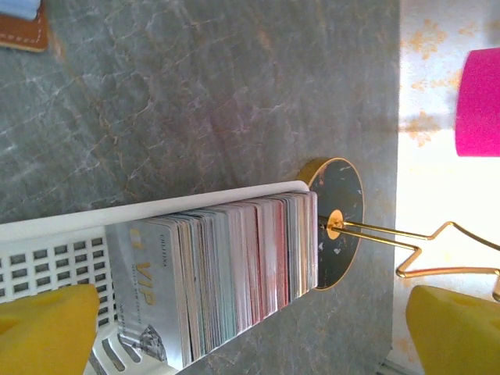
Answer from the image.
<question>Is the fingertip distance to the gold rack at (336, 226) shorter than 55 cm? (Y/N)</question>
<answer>Y.</answer>
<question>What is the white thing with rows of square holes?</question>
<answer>A plastic basket</answer>
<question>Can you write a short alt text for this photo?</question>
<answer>A white basket holding a row of cards sits on a grey marbled surface beside a gold wire stand with a dark round base.</answer>
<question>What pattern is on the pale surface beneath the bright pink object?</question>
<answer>A yellowish floral print</answer>
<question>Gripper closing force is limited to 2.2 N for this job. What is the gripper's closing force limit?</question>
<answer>2.2 N</answer>
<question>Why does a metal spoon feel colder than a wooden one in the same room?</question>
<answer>Metal conducts heat away from your hand faster than wood does.</answer>
